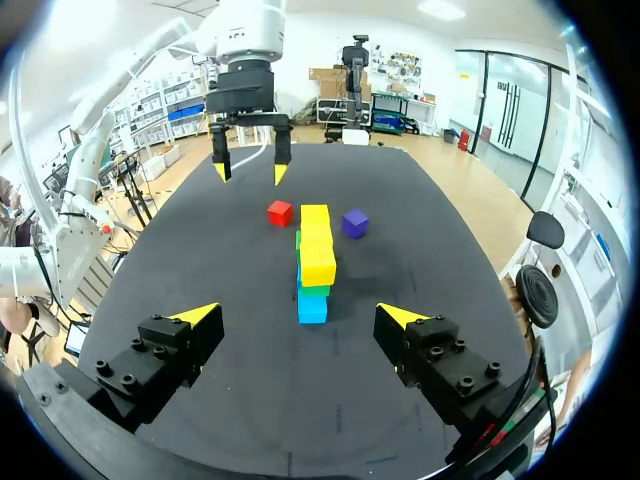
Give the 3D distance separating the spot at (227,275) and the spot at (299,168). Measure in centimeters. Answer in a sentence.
The direct distance between the spot at (227,275) and the spot at (299,168) works out to 34.5 cm.
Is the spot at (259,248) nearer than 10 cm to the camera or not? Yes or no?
no
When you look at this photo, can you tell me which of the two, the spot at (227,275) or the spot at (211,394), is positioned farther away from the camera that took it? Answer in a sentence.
Comparing how far the spot at (227,275) and the spot at (211,394) are from the camera, the farther is the spot at (227,275).
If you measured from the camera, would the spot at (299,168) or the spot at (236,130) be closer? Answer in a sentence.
The spot at (299,168) and the spot at (236,130) differ in depth, and the closer of them is the spot at (299,168).
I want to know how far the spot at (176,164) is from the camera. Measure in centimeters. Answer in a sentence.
The spot at (176,164) is at a depth of 263.8 cm.
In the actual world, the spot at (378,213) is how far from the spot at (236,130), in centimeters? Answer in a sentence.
The spot at (378,213) and the spot at (236,130) sit about 405.8 cm from each other.
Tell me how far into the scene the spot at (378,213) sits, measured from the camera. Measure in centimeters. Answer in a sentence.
The camera sees the spot at (378,213) at a depth of 38.0 cm.
